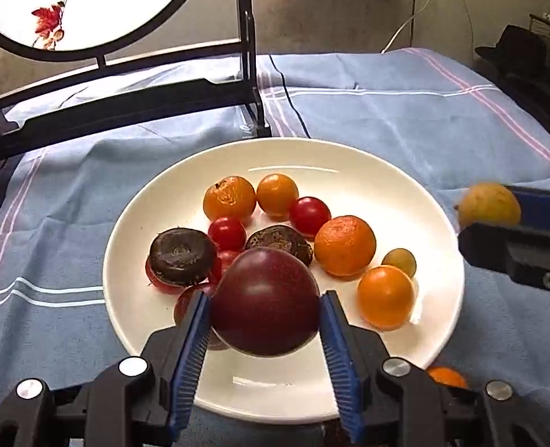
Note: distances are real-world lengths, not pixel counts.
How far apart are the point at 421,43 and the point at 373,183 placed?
1030 millimetres

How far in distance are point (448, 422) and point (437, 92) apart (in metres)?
0.557

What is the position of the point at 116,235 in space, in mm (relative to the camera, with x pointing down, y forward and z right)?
(9, 242, -117)

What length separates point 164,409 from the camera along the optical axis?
0.069 metres

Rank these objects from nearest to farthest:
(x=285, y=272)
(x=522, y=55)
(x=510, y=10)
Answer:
(x=285, y=272) < (x=522, y=55) < (x=510, y=10)

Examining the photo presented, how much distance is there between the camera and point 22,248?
0.887 feet

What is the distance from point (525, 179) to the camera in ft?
1.123

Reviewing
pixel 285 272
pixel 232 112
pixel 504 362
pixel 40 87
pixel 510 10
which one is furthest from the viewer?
pixel 510 10

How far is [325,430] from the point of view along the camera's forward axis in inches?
6.81

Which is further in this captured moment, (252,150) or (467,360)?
(252,150)

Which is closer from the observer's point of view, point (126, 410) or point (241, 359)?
point (126, 410)

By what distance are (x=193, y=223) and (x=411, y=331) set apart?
0.190 metres

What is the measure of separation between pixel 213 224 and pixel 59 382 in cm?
16.0

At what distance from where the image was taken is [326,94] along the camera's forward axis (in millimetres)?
488

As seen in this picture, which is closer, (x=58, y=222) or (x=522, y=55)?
(x=58, y=222)

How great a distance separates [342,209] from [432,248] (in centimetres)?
8.6

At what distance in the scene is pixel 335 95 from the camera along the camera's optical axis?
48.8 centimetres

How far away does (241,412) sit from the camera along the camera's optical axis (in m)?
0.155

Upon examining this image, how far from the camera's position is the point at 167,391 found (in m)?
0.073

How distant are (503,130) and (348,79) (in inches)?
10.30

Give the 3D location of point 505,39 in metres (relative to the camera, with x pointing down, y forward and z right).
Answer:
(-0.630, 0.907, 0.812)

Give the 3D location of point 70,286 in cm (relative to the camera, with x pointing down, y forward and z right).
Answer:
(5.3, 24.8, -16.6)

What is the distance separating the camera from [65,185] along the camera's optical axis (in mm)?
337
